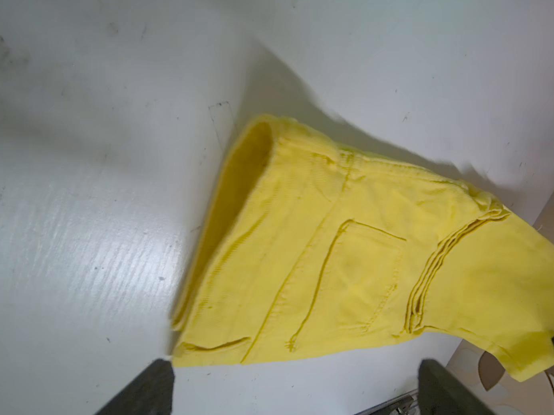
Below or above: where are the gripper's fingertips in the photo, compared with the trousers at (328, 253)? The gripper's fingertips appear below the trousers at (328, 253) in the photo.
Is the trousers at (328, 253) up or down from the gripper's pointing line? Move down.
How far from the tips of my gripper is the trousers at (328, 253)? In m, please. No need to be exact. Close to 0.14 metres.
